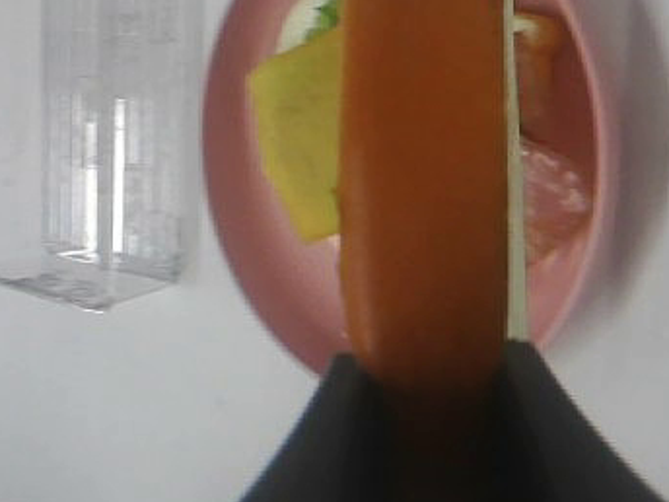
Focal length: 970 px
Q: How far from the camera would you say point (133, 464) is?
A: The depth is 22.2 inches.
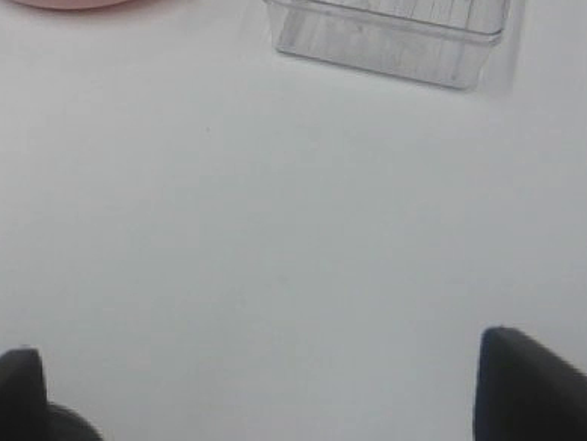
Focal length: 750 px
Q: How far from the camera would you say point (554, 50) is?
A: The depth is 18.0 inches.
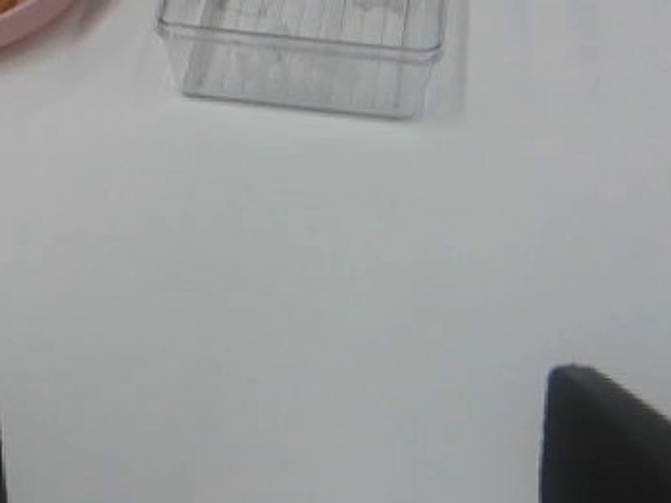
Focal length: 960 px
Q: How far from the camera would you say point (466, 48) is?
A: The depth is 19.4 inches.
